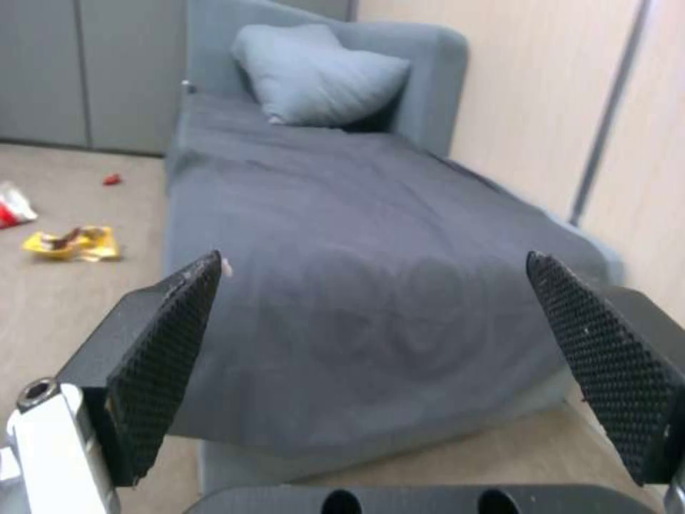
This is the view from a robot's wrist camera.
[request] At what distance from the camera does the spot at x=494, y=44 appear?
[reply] About 93.4 cm
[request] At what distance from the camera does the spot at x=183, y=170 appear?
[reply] About 51.1 cm
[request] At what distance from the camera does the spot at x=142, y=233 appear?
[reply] About 102.7 cm
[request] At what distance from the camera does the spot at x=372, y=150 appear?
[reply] About 92.0 cm
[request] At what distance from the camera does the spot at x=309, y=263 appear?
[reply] About 40.7 cm
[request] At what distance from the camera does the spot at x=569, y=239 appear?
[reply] About 68.3 cm
